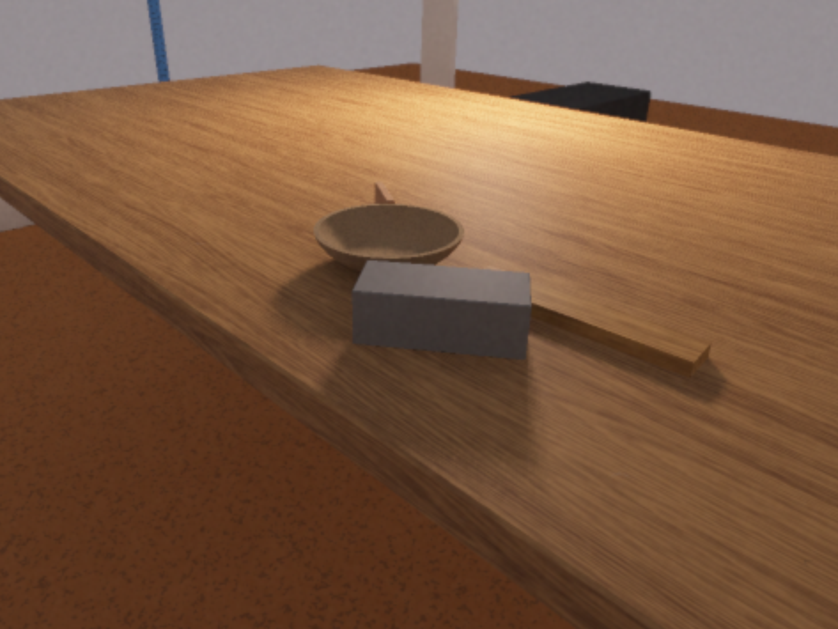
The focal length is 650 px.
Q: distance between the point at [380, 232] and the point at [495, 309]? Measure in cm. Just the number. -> 18.8
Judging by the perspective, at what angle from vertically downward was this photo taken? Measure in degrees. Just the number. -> 61
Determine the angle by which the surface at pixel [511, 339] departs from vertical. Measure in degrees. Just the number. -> 0
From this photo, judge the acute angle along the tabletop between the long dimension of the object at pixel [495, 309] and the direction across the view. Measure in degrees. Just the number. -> 7
